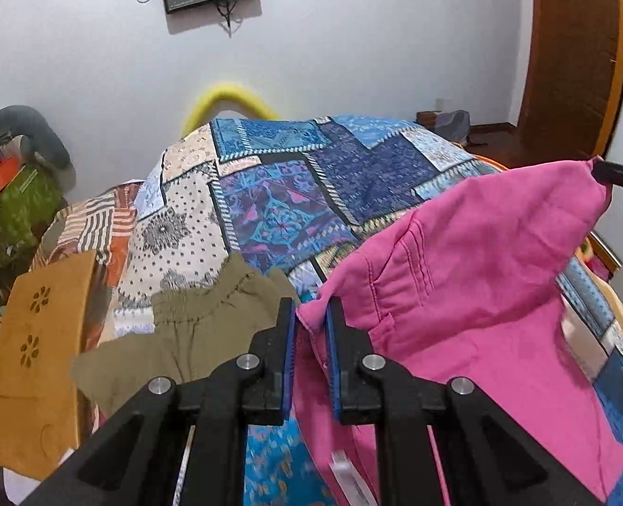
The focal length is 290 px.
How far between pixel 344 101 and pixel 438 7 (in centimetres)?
84.4

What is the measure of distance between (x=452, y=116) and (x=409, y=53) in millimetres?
440

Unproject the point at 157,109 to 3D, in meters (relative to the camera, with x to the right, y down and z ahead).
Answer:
(-0.715, -0.652, 1.074)

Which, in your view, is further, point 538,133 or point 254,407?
point 538,133

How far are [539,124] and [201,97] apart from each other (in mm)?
2279

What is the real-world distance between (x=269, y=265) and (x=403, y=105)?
1.514 metres

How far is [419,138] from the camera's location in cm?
54.4

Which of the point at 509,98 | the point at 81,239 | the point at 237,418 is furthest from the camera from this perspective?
the point at 509,98

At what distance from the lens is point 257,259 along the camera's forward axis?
1.425 ft

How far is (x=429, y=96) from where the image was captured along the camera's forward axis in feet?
4.862

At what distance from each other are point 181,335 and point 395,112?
5.348ft

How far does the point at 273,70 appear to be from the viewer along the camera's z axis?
1.138 meters

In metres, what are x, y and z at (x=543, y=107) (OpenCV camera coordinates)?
(1.717, -1.027, 1.390)

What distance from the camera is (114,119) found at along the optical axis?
3.317 ft

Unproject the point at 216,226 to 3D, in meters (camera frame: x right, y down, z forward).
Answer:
(-0.172, -0.047, 0.502)

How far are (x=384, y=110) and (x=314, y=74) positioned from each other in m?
0.489

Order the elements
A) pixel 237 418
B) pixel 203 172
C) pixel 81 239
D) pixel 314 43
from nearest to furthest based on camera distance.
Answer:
pixel 237 418 < pixel 203 172 < pixel 81 239 < pixel 314 43

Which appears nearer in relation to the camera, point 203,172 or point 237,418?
point 237,418

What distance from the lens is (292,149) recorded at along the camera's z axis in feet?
1.920

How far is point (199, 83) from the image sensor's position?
1068 mm

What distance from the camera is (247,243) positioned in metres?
0.482

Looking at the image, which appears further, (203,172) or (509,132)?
(509,132)

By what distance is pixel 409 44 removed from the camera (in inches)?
47.21
